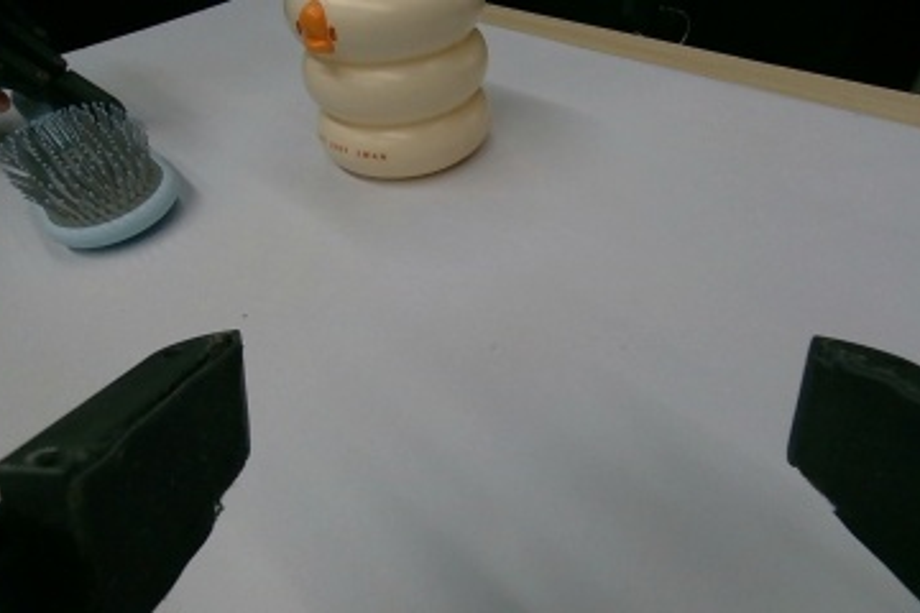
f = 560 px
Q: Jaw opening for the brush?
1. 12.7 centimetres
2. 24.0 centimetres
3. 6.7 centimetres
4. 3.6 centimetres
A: 3
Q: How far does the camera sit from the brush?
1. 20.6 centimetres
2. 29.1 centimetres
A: 2
